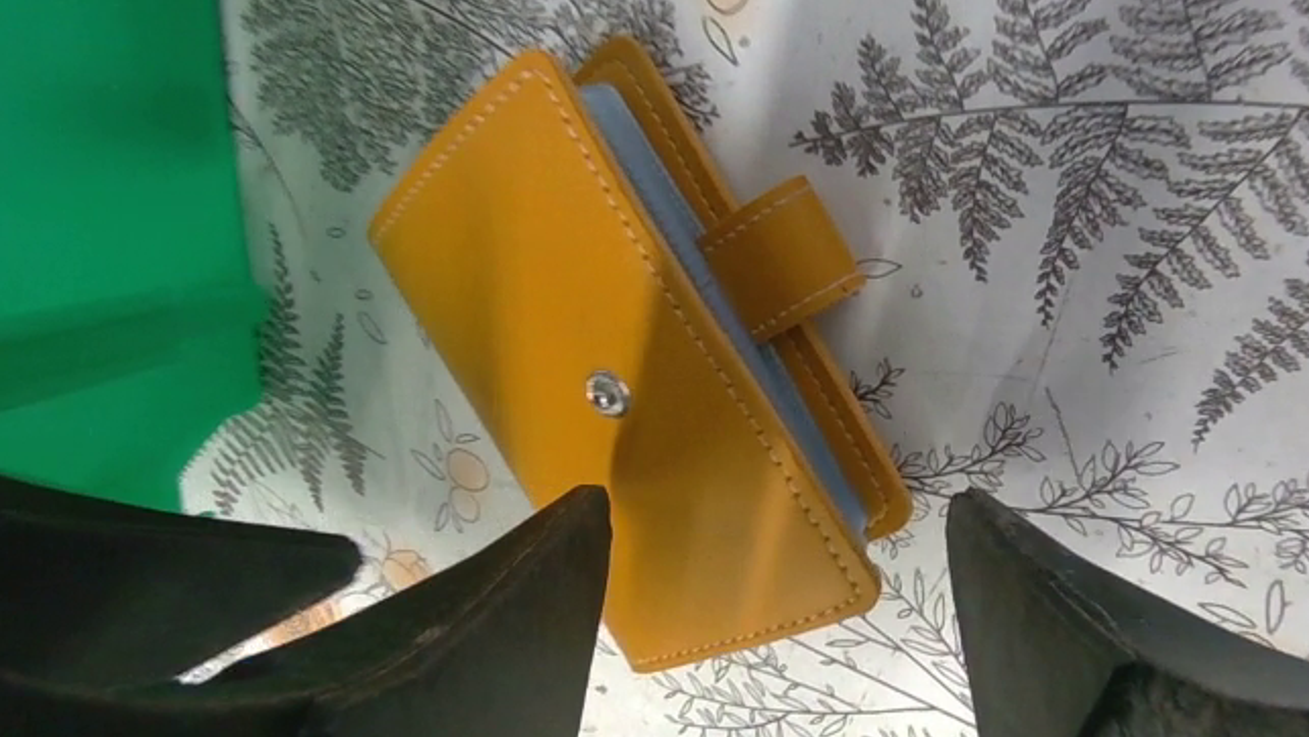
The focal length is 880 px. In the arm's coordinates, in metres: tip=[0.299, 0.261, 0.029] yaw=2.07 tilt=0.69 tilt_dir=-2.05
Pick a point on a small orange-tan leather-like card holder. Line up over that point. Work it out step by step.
Small orange-tan leather-like card holder: pixel (613, 294)
Going straight down, the gripper lands at: (777, 505)
Offset right in the image ≈ -0.025 m
Offset up in the image ≈ 0.035 m
Image right, in the arm's axes = (cos(yaw), sin(yaw)) = (cos(2.07), sin(2.07)) = (-0.479, 0.878)
Image up, in the arm's axes = (-sin(yaw), cos(yaw)) = (-0.878, -0.479)
Move = offset right × image right + offset up × image up = -0.025 × (-0.479, 0.878) + 0.035 × (-0.878, -0.479) = (-0.019, -0.039) m
New position = tip + move = (0.299, 0.261) + (-0.019, -0.039) = (0.280, 0.222) m
Distance to move = √((-0.019)² + (-0.039)²) = 0.043 m
Lined up to begin with (within 0.02 m)? 0.043 ≥ 0.02, so no
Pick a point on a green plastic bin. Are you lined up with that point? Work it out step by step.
Green plastic bin: pixel (86, 304)
Going straight down, the gripper lands at: (777, 505)
Offset right in the image ≈ -0.150 m
Offset up in the image ≈ 0.026 m
Image right, in the arm's axes = (cos(yaw), sin(yaw)) = (cos(2.07), sin(2.07)) = (-0.479, 0.878)
Image up, in the arm's axes = (-sin(yaw), cos(yaw)) = (-0.878, -0.479)
Move = offset right × image right + offset up × image up = -0.150 × (-0.479, 0.878) + 0.026 × (-0.878, -0.479) = (0.049, -0.144) m
New position = tip + move = (0.299, 0.261) + (0.049, -0.144) = (0.348, 0.117) m
Distance to move = √(0.049² + (-0.144)²) = 0.152 m
Lined up (within 0.02 m)? 0.152 ≥ 0.02, so no
